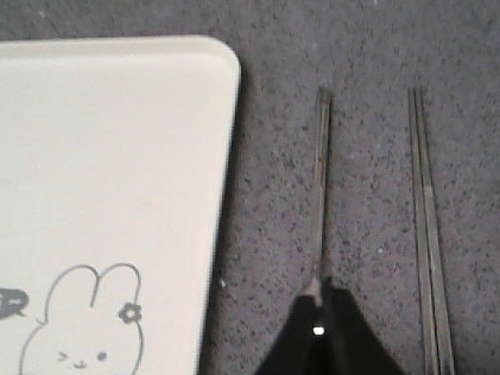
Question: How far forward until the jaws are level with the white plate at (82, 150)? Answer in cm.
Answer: 23.7 cm

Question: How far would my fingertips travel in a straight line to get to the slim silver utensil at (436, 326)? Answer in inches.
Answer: 6.9 in

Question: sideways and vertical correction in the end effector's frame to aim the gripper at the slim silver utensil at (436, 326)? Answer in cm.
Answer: 5.5 cm to the right and 9.3 cm down

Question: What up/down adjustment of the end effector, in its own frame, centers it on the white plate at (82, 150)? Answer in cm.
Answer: 3.7 cm down

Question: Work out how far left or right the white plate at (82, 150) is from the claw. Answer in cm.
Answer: 14.3 cm to the left

